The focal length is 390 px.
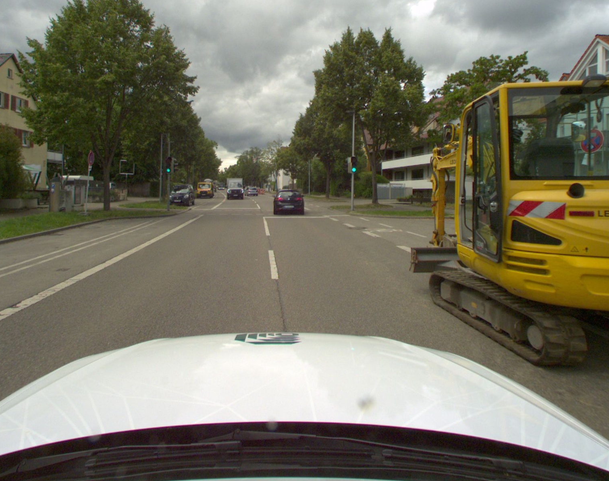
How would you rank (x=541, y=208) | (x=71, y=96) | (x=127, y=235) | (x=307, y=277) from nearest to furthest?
1. (x=541, y=208)
2. (x=307, y=277)
3. (x=127, y=235)
4. (x=71, y=96)

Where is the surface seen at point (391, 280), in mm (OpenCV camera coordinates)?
(1371, 611, 6751)

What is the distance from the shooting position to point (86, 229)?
13.9 metres

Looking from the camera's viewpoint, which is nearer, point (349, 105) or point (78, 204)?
point (78, 204)

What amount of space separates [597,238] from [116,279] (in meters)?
6.24

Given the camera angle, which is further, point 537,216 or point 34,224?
point 34,224

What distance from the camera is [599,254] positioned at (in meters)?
3.44

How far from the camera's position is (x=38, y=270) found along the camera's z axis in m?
6.95

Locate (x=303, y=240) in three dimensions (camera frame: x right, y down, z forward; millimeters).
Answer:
(-94, -26, 11434)

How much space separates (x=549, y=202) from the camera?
3.49 metres

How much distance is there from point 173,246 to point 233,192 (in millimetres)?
38069

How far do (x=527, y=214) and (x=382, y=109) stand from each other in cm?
2155

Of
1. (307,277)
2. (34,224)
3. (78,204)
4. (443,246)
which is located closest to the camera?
(443,246)

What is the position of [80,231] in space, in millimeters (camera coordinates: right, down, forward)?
(-8095, -302, 13327)

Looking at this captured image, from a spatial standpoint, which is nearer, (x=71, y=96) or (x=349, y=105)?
(x=71, y=96)

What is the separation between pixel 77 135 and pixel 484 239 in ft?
61.1

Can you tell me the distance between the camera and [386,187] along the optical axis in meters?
42.2

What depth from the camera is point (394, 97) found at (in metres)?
23.5

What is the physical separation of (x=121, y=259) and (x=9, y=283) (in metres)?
2.45

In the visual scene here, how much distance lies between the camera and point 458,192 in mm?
4992

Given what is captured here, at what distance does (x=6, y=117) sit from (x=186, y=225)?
24003mm

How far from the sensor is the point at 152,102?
1964cm

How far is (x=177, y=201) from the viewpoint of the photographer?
29504 millimetres
